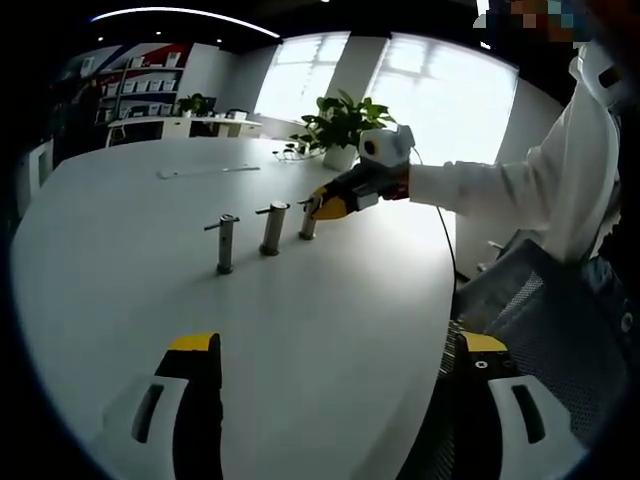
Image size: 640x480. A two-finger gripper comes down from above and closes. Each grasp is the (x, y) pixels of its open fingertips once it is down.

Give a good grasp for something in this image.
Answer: [[188, 246], [252, 240]]

